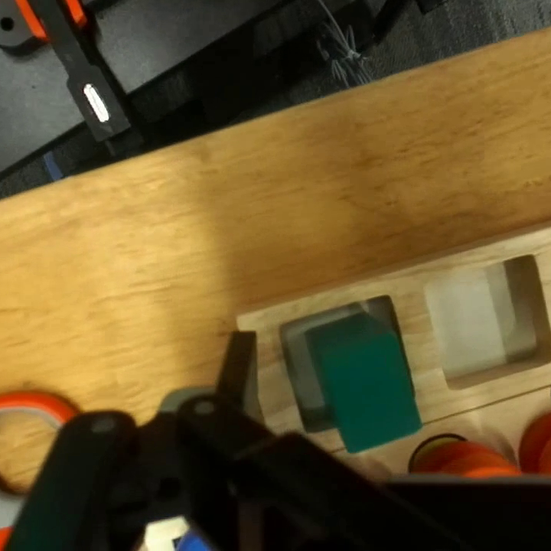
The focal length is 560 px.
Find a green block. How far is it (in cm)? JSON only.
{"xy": [374, 391], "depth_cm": 16.2}
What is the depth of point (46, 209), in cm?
18.3
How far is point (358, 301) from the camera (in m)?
0.18
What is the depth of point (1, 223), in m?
0.18
